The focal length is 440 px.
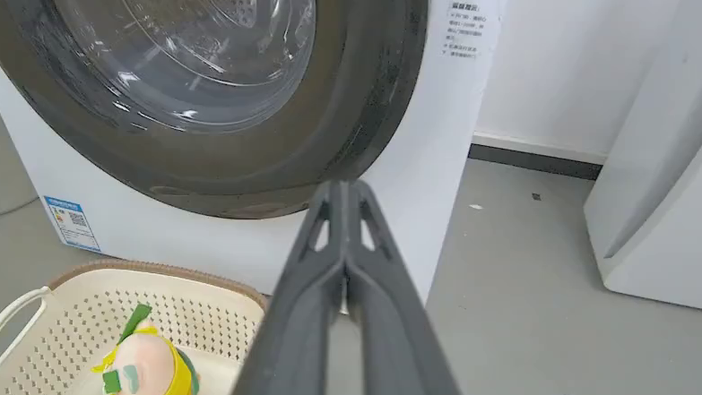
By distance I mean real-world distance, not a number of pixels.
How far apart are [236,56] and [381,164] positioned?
0.670 ft

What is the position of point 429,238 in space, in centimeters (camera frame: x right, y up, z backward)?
(9.3, -4.8, -53.6)

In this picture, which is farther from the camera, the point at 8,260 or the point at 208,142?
the point at 8,260

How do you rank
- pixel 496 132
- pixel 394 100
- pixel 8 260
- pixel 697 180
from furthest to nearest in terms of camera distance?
pixel 496 132 → pixel 8 260 → pixel 697 180 → pixel 394 100

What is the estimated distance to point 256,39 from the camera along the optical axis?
47.0 centimetres

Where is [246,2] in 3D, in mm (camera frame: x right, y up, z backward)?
(-110, 205, -444)

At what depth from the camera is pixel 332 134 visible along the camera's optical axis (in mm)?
412

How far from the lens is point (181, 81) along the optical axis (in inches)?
20.24

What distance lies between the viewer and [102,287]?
1.894 ft

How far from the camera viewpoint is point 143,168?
516 mm

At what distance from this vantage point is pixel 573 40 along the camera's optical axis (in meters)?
0.821

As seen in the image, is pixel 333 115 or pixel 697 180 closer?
pixel 333 115

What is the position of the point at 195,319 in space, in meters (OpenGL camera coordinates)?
(-0.212, -0.164, -0.600)

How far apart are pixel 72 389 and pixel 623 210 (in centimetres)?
84.6

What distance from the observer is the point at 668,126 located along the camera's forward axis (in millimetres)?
612

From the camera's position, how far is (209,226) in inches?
24.15

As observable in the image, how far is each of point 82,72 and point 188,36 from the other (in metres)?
0.129

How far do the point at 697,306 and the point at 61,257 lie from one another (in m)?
1.075

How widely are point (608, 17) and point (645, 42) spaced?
0.283 feet

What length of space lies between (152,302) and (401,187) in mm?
371

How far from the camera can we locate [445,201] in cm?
49.4

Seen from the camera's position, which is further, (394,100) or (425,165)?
(425,165)

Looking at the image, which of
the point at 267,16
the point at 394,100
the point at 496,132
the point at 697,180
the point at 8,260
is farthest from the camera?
the point at 496,132
